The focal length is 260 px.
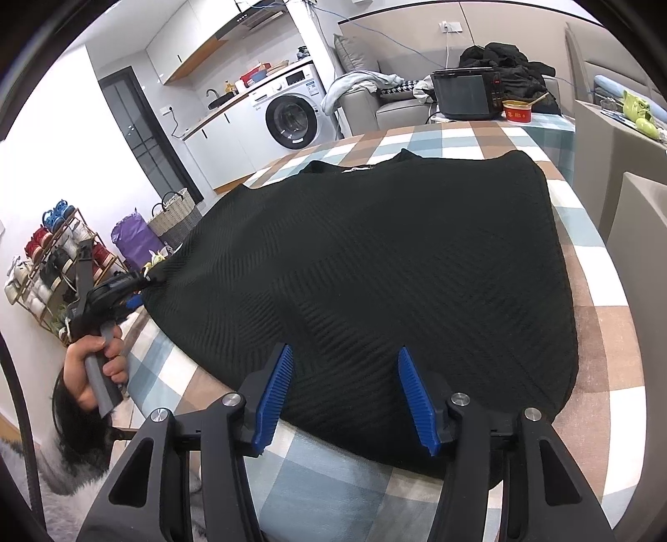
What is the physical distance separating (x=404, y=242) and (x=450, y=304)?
0.07m

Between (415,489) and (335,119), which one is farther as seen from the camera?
(335,119)

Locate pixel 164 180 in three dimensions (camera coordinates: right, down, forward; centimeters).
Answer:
(-216.4, -128.0, 228.9)

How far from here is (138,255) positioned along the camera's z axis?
4.312 ft

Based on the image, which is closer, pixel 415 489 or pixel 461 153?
pixel 415 489

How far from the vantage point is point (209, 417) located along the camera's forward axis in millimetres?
64

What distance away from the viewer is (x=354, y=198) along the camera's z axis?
27.3 cm

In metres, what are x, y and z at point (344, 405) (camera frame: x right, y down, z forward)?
(-0.001, 0.065, 0.131)

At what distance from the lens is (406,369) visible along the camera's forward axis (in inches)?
4.36

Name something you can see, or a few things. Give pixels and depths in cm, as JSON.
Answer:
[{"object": "black knit sweater", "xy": [396, 259], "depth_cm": 19.3}, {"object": "washing machine", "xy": [292, 117], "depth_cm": 176.9}, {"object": "red bowl", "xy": [518, 111], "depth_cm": 59.9}]

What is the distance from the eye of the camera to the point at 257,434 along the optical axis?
0.07 meters

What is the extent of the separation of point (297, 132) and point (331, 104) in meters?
0.58

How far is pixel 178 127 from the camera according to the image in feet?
7.31

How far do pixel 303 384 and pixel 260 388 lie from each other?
6.8cm

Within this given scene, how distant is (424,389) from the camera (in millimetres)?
85

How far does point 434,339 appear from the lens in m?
0.14

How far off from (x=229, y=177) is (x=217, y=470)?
127.76 inches

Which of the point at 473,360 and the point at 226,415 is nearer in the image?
the point at 226,415
